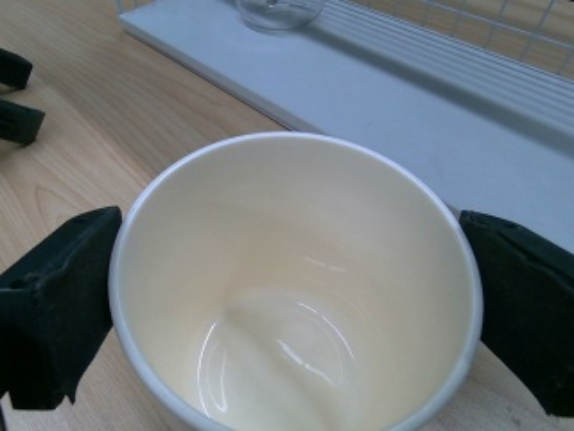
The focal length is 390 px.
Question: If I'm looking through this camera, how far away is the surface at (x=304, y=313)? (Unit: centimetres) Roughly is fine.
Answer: Seen from the camera, the surface at (x=304, y=313) lies at a depth of 14 cm.

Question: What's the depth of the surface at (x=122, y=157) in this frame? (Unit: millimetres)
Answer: The z-distance from the camera to the surface at (x=122, y=157) is 239 mm.

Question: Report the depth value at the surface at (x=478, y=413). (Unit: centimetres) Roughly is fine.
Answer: The depth of the surface at (x=478, y=413) is 15 cm.

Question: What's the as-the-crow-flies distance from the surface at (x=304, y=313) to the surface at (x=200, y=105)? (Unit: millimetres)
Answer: A straight line from the surface at (x=304, y=313) to the surface at (x=200, y=105) would be 187 mm long.

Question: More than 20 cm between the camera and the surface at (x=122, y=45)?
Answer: Yes

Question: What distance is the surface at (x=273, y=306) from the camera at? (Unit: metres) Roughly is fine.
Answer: The range from the camera to the surface at (x=273, y=306) is 0.14 m.

